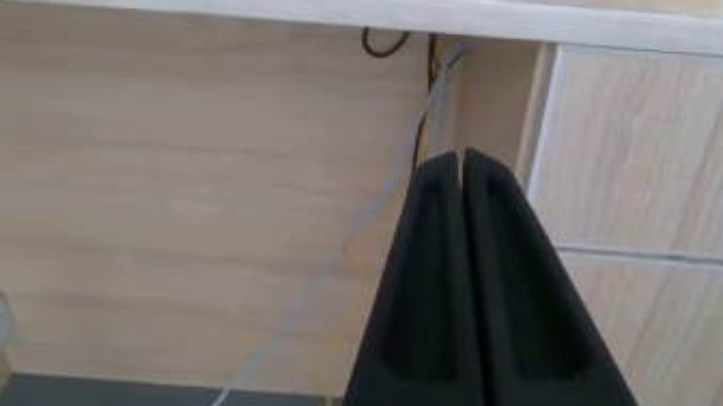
Operator: What depth would a depth sensor at the camera report for the spot at (97, 211), in inches?
Robot: about 44.0 inches
Operator: Find the depth of the spot at (319, 185). Answer in inches.
Robot: about 40.7 inches
Operator: does the spot at (392, 112) sit further than 20 inches away from the lens
Robot: yep
Operator: Could you check if the spot at (515, 65) is closer to the camera than 30 inches?
Robot: yep
Operator: Could you check which is nearer to the camera, the spot at (356, 181) or the spot at (134, 312)?
Robot: the spot at (356, 181)
Operator: How far does the camera sit from the spot at (59, 306), in inches?
Robot: about 49.9 inches
